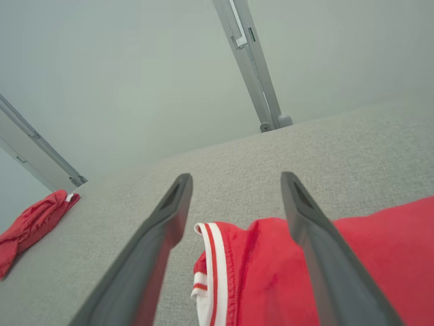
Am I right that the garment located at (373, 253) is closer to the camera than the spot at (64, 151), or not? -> Yes.
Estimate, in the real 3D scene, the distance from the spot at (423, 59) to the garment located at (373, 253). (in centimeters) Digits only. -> 62.7
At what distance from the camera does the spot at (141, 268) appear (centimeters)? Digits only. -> 6.4
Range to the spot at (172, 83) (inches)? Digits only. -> 28.1
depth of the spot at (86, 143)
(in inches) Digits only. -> 39.4
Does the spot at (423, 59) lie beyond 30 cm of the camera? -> Yes.
